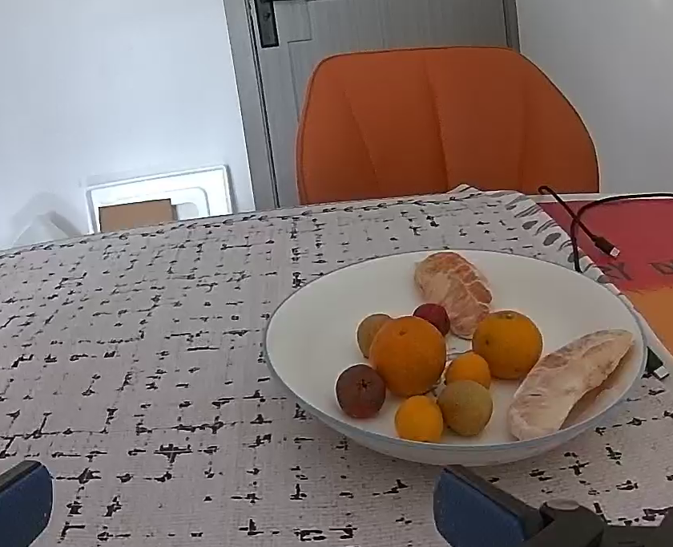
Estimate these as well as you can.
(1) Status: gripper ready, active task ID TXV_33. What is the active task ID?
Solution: The active task ID is TXV_33.
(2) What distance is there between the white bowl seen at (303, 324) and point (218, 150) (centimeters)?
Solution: Approximately 156.9 cm
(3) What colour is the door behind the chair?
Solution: The door is grey.
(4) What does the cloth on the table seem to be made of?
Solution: It seems to be made of woven fabric.
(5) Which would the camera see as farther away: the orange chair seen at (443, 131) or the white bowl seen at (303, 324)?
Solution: The orange chair
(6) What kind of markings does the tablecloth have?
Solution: Broken dark dashes and crossing lines
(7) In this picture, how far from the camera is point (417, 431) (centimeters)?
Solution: Approximately 26.2 cm
